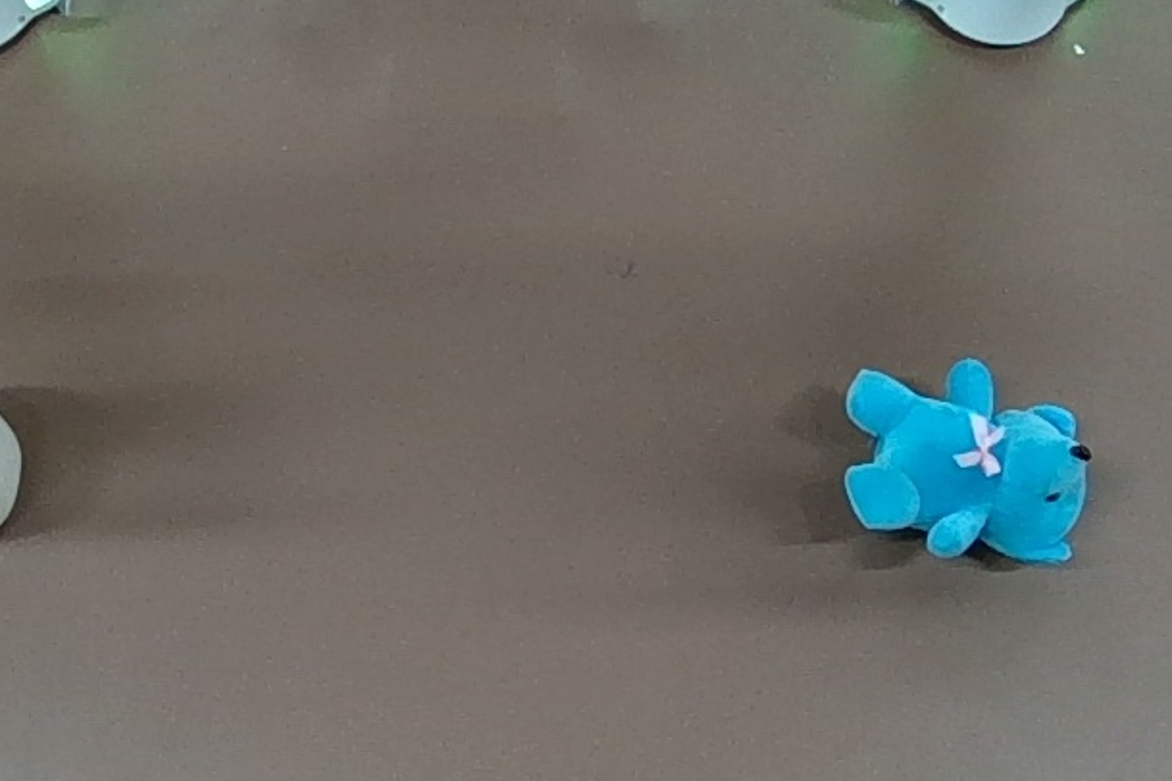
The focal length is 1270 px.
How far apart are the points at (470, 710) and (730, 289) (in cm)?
46.0
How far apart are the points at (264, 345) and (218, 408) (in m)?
0.074
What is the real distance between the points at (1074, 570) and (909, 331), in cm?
25.3
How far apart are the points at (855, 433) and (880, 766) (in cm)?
29.0
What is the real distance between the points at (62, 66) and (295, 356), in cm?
41.0
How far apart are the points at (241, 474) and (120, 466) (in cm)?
11.0
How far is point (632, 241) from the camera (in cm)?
120.7
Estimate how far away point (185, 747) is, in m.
1.049
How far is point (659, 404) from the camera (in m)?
1.146
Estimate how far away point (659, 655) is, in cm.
106.6
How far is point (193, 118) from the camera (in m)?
1.268
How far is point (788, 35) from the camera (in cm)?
128.8
